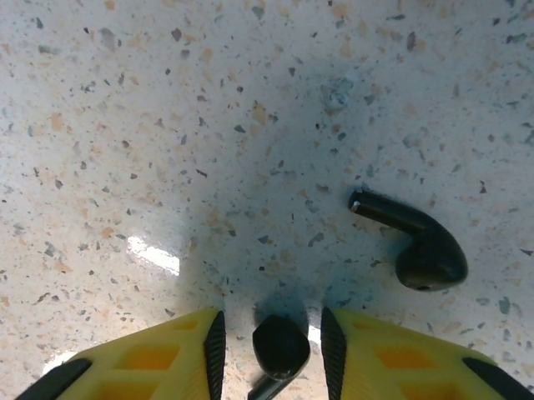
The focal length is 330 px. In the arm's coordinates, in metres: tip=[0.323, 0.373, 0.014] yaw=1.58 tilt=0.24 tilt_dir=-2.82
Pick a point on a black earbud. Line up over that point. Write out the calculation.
Black earbud: at (280, 345)
Going straight down, the gripper lands at: (273, 324)
Error right in the image ≈ 0.003 m
Error up in the image ≈ -0.002 m
Image right, in the arm's axes = (cos(yaw), sin(yaw)) = (cos(1.58), sin(1.58)) = (-0.009, 1.000)
Image up, in the arm's axes = (-sin(yaw), cos(yaw)) = (-1.000, -0.009)
Move = error right × image right + error up × image up = 0.003 × (-0.009, 1.000) + (-0.002) × (-1.000, -0.009) = (0.002, 0.003) m
Goal = tip + move = (0.323, 0.373) + (0.002, 0.003) = (0.325, 0.376) m
Distance to move = √(0.002² + 0.003²) = 0.004 m
Lined up already (within 0.02 m)? 0.004 < 0.02, so yes
